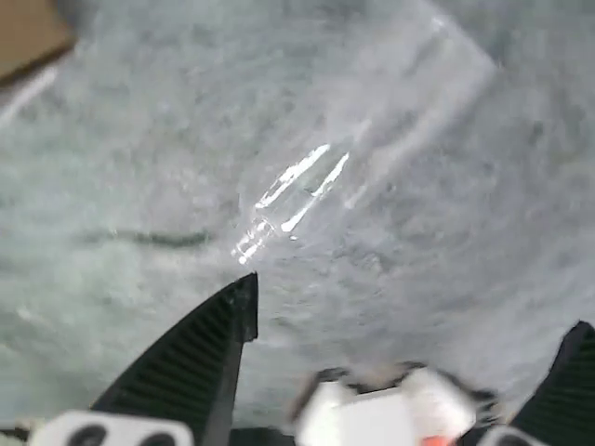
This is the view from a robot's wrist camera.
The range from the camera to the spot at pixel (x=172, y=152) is 17.4 centimetres.
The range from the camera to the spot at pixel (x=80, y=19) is 14.5 centimetres.
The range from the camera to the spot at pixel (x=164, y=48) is 15.3 centimetres.
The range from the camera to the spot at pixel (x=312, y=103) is 17.0 centimetres.
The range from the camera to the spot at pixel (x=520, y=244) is 21.8 centimetres.
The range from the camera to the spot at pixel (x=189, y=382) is 9.0 centimetres.
